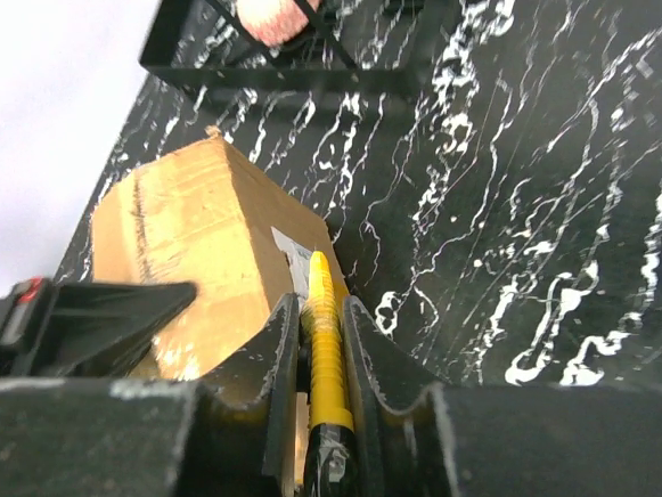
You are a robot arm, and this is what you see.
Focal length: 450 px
* **nearer the camera, point x=556, y=98 or the yellow ribbed utility knife at x=323, y=310:** the yellow ribbed utility knife at x=323, y=310
* **camera-to-box at x=186, y=230 distance:** 11.8 in
* **est. distance the box at x=186, y=230 to the yellow ribbed utility knife at x=323, y=310:** 7.6 in
